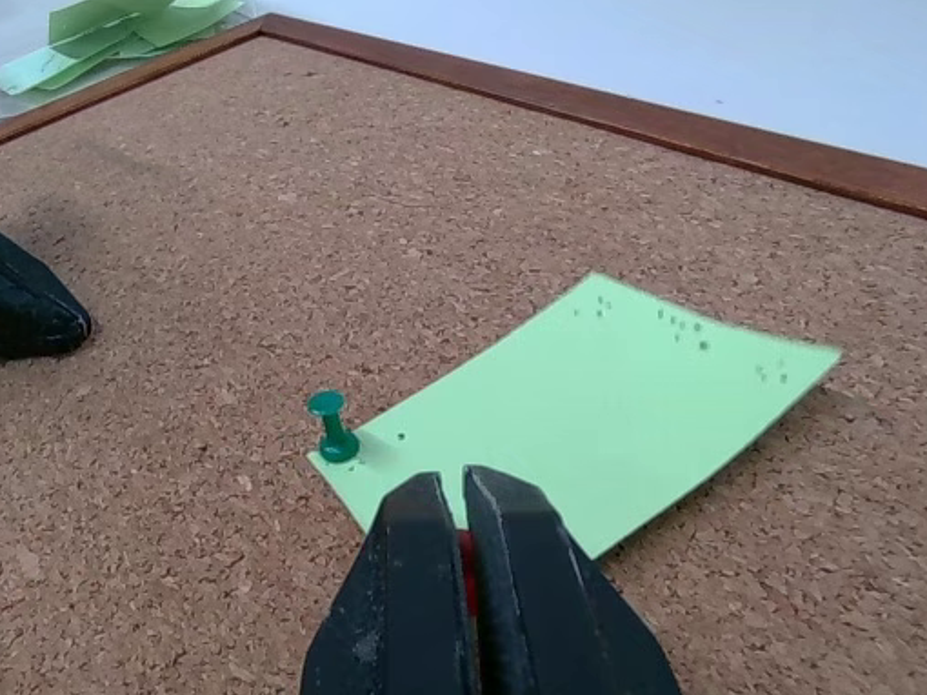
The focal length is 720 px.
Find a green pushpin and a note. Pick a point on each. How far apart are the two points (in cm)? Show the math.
Green pushpin: pixel (340, 444), depth ≈ 13.6 cm
Note: pixel (615, 401), depth ≈ 13.6 cm
Gap across the image ≈ 5.2 cm
Depth gap = 13.6 - 13.6 = 0.0 cm
Total distance = √(gap across the image² + depth gap²) = √(5.2² + 0.0²) = 5.2 cm
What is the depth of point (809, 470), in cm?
12.1
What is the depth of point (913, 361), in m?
0.134
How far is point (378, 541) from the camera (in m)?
0.081
